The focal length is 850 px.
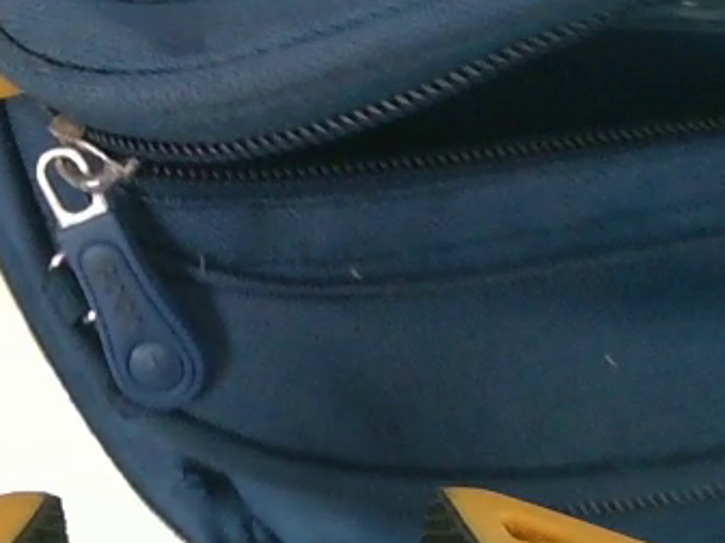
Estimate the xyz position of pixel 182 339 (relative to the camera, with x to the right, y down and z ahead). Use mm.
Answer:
(-25, 9, 116)

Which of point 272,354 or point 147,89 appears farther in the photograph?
point 272,354

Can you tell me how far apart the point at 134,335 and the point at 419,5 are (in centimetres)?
5.9

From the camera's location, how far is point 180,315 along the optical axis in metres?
0.116

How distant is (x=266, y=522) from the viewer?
142 mm

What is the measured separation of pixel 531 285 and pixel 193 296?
0.156ft

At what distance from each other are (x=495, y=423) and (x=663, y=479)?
0.025 m

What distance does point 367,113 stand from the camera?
0.300ft

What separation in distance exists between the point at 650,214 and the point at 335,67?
0.193 feet

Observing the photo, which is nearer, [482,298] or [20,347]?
[482,298]

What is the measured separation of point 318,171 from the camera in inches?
4.55

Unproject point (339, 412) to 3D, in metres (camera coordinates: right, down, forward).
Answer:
(-0.004, 0.020, 0.124)

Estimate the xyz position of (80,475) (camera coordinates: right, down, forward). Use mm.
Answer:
(-89, 64, 261)

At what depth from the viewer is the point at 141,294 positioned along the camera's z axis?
0.114 metres

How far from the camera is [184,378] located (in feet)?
0.388

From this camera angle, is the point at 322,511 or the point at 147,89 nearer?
the point at 147,89

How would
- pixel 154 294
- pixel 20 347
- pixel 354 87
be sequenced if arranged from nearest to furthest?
pixel 354 87 → pixel 154 294 → pixel 20 347

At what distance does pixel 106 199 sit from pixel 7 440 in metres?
0.186

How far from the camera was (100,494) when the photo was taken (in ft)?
0.855

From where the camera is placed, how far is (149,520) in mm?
258

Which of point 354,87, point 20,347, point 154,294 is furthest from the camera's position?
point 20,347

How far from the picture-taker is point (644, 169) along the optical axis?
0.410 feet
